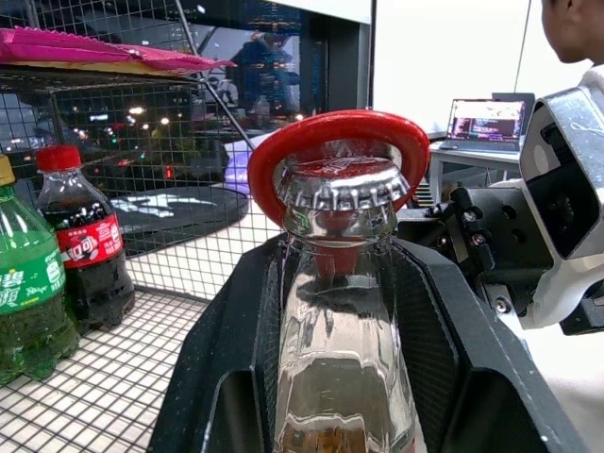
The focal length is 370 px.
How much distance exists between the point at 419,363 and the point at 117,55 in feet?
0.630

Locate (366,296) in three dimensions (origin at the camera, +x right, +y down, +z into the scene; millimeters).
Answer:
(13, 15, 79)

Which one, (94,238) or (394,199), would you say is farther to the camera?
(94,238)

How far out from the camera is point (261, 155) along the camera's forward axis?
0.084m

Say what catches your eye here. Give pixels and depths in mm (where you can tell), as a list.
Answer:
- slim clear glass bottle [344,359]
- flat red bottle opener [330,142]: 83 mm

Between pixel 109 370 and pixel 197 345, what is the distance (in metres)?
0.270

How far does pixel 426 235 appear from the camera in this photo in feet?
0.559

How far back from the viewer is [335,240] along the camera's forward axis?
77mm

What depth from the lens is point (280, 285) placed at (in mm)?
87

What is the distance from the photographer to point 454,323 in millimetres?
63

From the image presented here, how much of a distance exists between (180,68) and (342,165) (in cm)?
19.1

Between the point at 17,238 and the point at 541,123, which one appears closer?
the point at 541,123

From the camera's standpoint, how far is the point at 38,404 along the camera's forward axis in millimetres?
250

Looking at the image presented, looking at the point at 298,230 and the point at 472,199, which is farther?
the point at 472,199

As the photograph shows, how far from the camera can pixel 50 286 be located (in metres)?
0.257

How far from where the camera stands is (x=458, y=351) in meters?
0.060

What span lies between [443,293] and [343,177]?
0.095ft

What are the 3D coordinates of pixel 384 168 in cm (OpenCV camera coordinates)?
(1.6, -1.2, 7.6)
